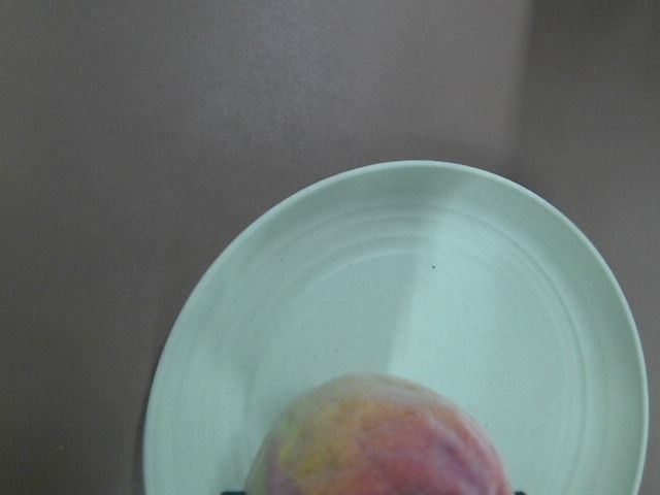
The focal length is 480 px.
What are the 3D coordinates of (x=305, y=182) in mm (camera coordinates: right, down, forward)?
(-11, -29, 219)

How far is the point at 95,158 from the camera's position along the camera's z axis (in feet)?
0.642

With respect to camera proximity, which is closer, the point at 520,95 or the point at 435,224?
the point at 435,224

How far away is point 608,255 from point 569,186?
0.149 ft

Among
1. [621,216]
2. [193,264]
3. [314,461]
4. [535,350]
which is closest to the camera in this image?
[314,461]

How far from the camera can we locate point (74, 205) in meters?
0.193

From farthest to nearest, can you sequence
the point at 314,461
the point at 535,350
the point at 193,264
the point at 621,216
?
the point at 621,216, the point at 535,350, the point at 193,264, the point at 314,461

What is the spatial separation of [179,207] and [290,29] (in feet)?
0.315

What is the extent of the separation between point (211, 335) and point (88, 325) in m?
0.052

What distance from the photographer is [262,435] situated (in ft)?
0.671

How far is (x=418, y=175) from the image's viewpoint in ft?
0.683

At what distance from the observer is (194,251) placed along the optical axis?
0.674 ft

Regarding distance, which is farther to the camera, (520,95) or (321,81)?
(520,95)

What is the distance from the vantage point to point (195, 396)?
0.616 ft

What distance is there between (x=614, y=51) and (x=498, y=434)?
0.219 metres

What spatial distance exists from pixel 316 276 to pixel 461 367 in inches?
3.39

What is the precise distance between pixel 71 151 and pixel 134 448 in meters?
0.125

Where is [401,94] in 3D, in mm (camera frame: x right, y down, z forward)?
(35, -74, 232)

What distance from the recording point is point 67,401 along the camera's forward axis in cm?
19.1

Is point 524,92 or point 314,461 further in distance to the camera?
point 524,92

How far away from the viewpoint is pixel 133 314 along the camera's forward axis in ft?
0.651

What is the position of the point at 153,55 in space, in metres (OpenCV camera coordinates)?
(-0.075, -0.081, 0.202)

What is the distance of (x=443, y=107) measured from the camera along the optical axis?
0.238 metres
